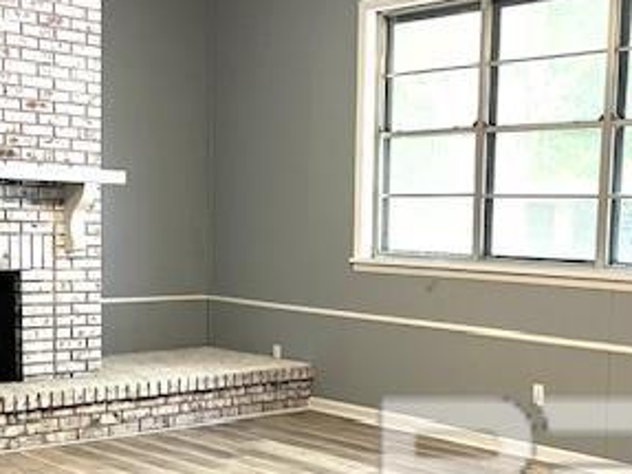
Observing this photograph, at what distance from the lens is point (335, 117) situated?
659 centimetres

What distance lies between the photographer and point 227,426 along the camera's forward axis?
618 cm

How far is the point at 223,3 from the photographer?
7397 mm

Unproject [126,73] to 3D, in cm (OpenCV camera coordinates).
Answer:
(-120, -103, 704)

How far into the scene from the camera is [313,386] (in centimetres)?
671

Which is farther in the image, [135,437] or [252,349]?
[252,349]

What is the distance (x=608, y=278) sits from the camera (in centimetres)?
509

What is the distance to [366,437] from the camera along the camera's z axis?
5.90 m

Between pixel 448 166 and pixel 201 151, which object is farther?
pixel 201 151

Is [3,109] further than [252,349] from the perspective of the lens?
No

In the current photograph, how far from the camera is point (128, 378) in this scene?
237 inches

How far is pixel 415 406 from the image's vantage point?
606 centimetres

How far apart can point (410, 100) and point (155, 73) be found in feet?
6.04

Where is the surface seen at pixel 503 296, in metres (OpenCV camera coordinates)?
(0.99, 0.31, 5.61)

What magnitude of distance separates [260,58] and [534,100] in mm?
2155

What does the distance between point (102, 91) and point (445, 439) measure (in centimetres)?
309

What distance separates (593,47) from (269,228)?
101 inches

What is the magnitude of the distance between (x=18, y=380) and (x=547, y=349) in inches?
113

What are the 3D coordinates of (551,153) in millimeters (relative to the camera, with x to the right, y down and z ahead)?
(1221, -431, 5542)

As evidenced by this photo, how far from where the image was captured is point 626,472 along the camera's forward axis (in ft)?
16.4

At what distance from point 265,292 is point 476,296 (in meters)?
1.79
